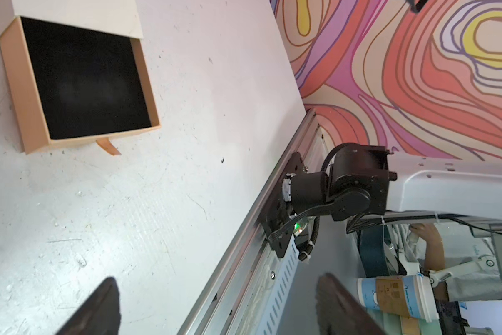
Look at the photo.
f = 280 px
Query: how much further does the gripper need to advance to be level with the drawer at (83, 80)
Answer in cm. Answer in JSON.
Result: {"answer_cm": 11.7}
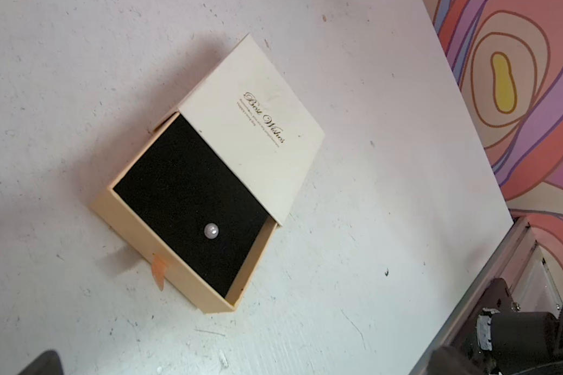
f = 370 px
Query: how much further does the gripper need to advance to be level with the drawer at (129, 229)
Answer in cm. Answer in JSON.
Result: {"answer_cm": 8.9}
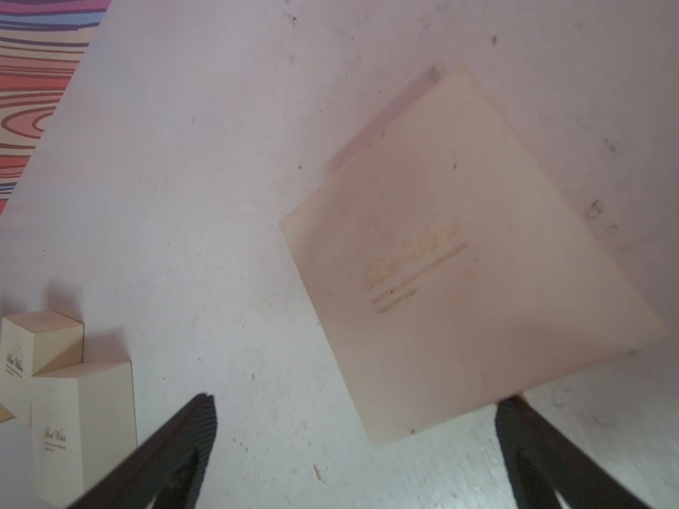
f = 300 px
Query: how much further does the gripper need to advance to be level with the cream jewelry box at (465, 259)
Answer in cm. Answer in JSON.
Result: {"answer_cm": 2.3}
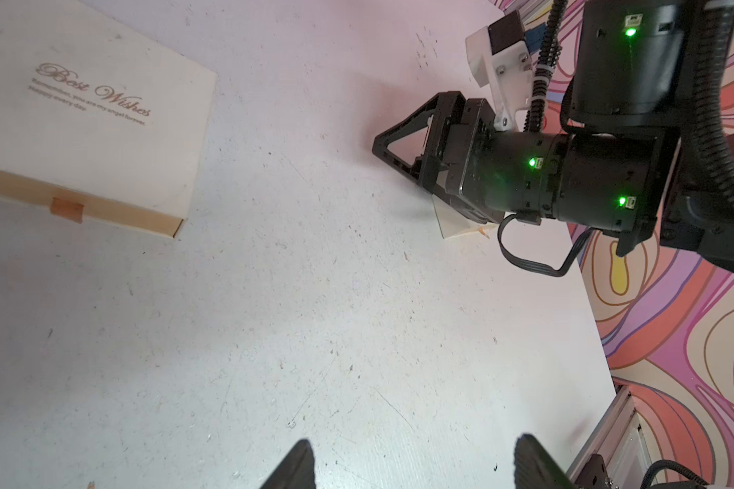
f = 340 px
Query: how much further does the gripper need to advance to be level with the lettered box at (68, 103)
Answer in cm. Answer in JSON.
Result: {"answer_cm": 10.6}
